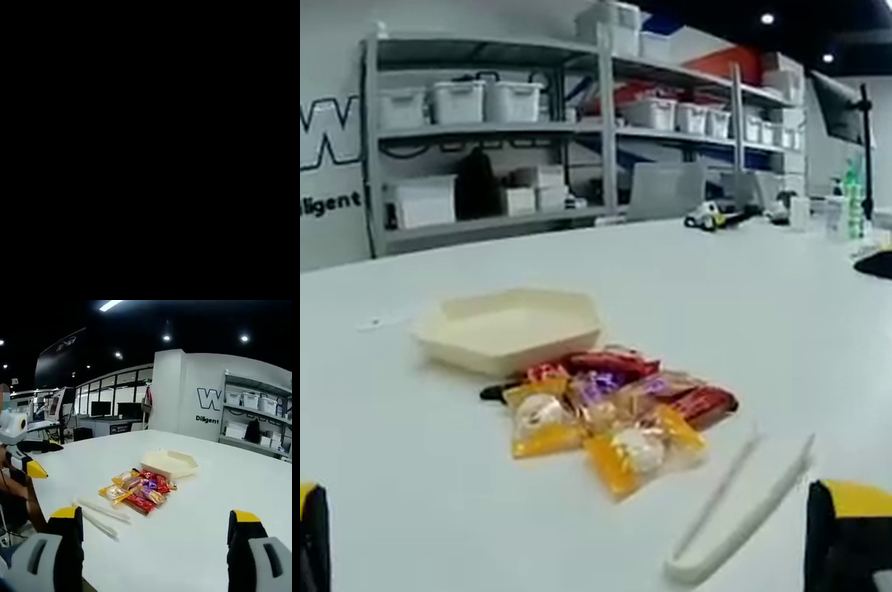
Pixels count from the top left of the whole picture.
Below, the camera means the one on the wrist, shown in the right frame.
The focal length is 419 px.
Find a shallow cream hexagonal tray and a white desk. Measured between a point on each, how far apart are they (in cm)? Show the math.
Shallow cream hexagonal tray: at (509, 330), depth ~ 49.0 cm
White desk: at (422, 513), depth ~ 21.7 cm
Gap in the image plane ~ 9.8 cm
Depth gap = 49.0 - 21.7 = 27.3 cm
Distance = sqrt(gap in the image plane**2 + depth gap**2) = sqrt(9.8**2 + 27.3**2) = 29.0 cm
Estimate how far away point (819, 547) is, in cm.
6.9
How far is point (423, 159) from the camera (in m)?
2.525
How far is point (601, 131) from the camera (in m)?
2.490
